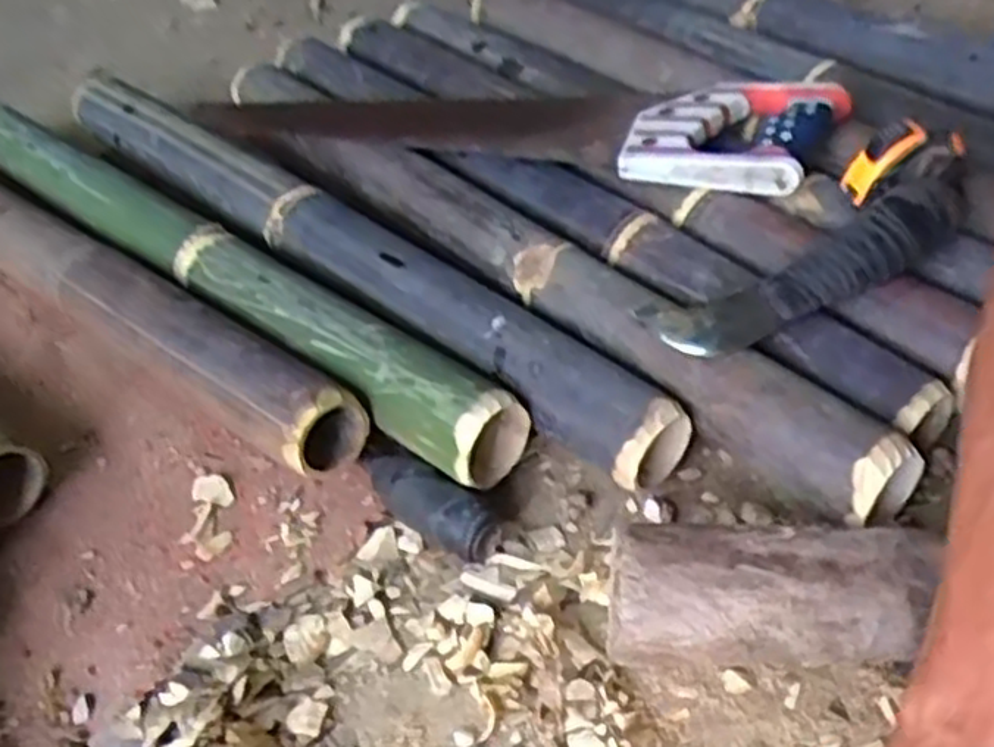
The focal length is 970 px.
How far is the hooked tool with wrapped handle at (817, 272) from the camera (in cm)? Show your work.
Opposite edges: (667, 345), (961, 178)
Physical size: about 20.6 cm
Size in pixels = sqrt((961 - 667)^2 + (345 - 178)^2) = 338 px
Depth = focal length * physical size / size in pixels = 970 * 20.6 / 338 = 59.1 cm
